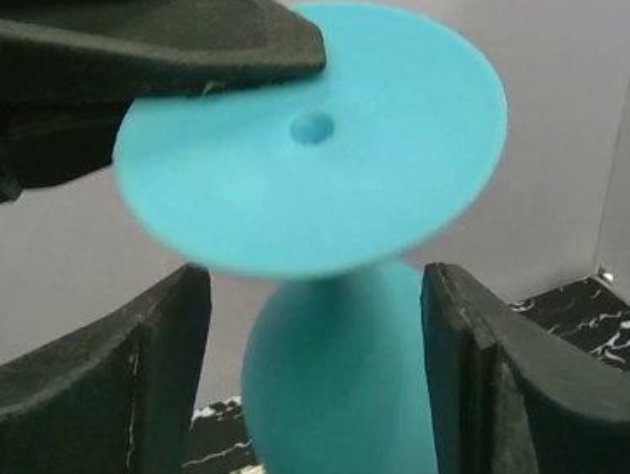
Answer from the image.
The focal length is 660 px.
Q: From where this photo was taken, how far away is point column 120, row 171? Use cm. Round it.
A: 12 cm.
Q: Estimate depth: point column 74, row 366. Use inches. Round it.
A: 3 in.
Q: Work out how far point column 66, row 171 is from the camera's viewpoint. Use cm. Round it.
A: 16 cm.
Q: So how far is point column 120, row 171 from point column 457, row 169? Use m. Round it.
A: 0.06 m.
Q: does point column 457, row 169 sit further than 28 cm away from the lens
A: No.
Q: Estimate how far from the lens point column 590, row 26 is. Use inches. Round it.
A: 27 in.
